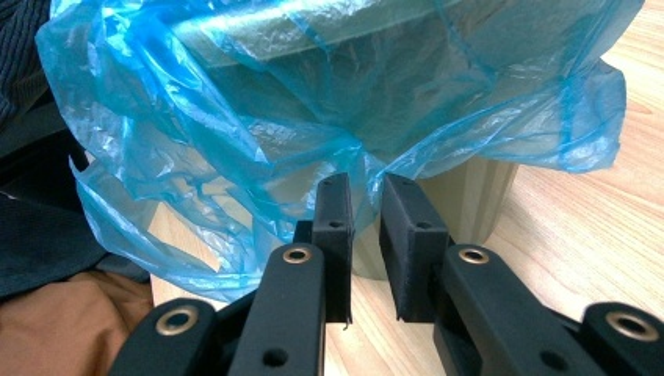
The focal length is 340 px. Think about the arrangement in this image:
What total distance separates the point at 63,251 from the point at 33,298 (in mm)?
87

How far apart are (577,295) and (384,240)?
169 millimetres

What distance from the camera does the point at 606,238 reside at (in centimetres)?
21.1

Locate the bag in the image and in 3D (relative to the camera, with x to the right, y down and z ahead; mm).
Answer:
(368, 168), at (12, -6, 106)

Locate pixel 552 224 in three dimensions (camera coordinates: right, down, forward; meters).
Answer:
(0.148, 0.025, 0.227)

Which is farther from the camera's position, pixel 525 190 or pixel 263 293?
pixel 525 190

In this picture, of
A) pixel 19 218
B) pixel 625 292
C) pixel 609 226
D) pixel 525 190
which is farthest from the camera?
pixel 19 218

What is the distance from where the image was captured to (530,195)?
0.244 m

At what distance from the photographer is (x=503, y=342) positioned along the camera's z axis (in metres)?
0.049

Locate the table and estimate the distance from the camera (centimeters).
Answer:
[595,227], 21.7 centimeters

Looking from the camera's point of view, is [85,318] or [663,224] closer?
[663,224]

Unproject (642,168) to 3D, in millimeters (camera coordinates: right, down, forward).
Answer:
(215, -13, 234)

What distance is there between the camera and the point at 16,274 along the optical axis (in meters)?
0.342

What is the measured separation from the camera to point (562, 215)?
0.229 meters

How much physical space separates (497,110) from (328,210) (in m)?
0.069

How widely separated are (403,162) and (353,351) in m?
0.154

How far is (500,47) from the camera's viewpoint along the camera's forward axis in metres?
0.096

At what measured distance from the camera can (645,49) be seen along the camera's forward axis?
30.1 centimetres

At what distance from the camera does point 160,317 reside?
2.22 inches
